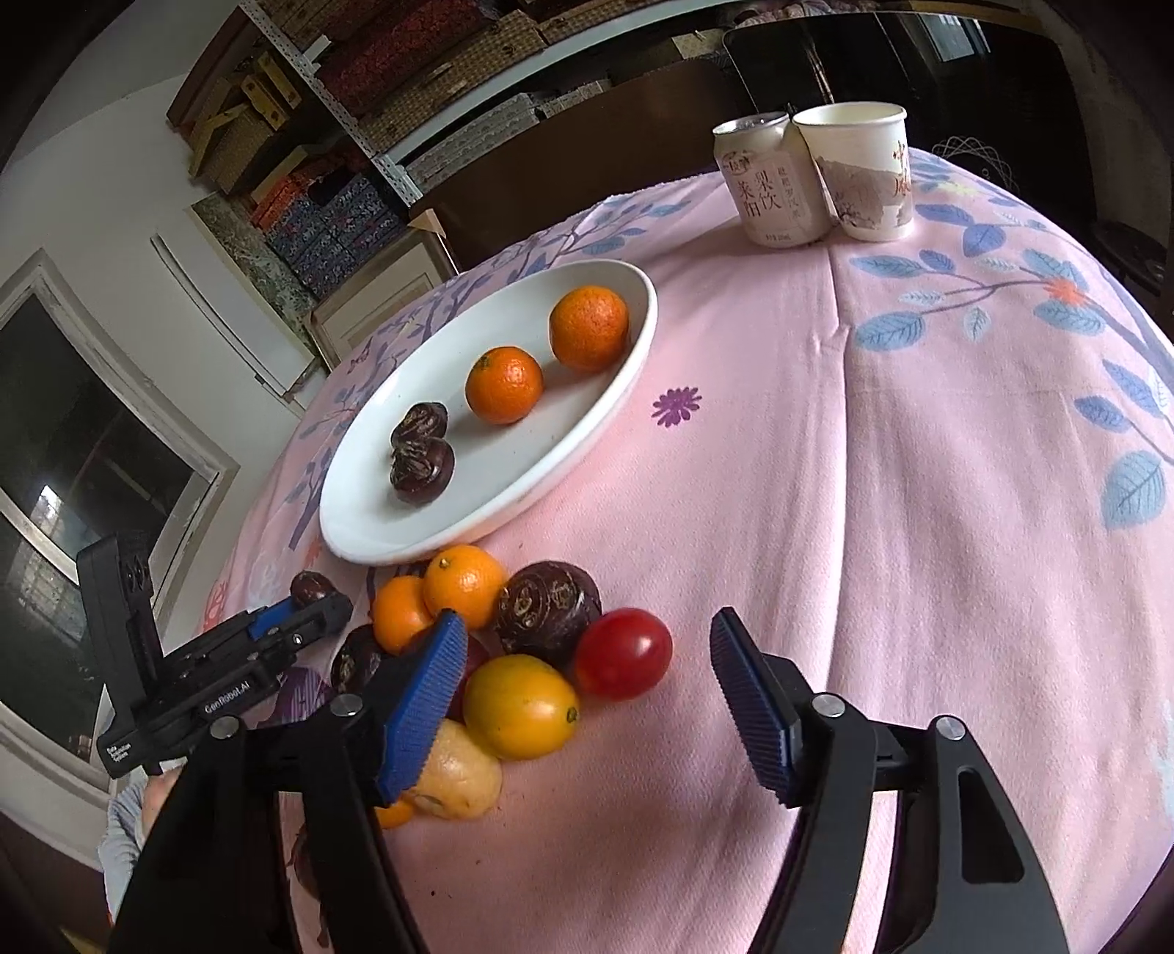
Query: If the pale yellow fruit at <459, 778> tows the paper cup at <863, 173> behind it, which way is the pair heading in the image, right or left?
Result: left
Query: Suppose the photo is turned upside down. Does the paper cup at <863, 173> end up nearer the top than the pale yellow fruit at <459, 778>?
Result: no
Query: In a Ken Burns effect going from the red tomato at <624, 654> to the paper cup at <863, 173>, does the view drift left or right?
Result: right
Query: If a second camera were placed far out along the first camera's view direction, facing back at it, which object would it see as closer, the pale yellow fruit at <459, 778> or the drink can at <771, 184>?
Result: the drink can
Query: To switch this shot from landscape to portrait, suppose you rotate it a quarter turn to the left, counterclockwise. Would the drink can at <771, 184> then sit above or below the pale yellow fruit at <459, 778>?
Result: above
